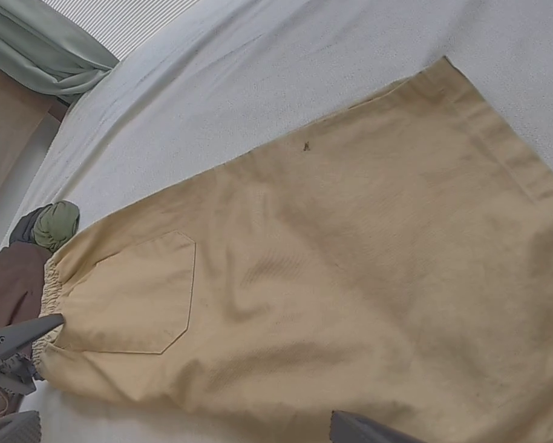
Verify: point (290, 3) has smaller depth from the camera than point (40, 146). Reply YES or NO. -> YES.
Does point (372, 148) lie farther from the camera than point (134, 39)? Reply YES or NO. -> NO.
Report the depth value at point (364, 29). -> 0.35 m.
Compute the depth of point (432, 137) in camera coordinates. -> 0.23 m.
